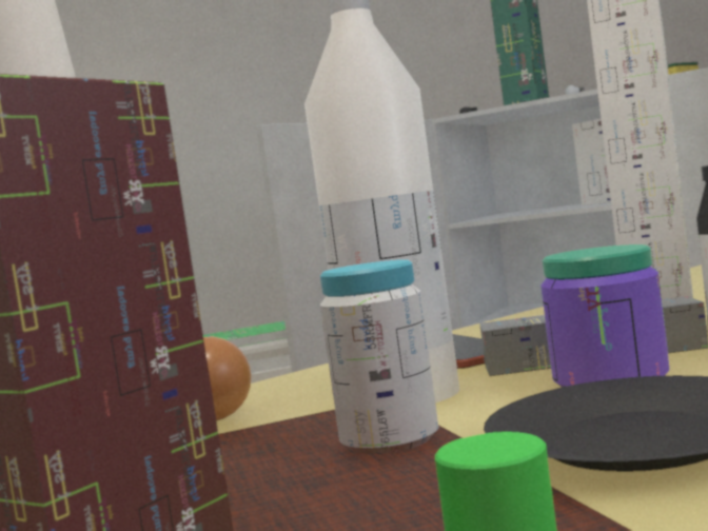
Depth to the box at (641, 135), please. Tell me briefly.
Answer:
Somewhere near 29.8 in.
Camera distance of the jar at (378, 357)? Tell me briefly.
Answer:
Close to 20.4 in.
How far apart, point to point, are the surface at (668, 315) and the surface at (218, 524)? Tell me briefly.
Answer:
Around 20.1 in, point to point.
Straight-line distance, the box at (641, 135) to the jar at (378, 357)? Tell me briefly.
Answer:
Just about 14.9 in.
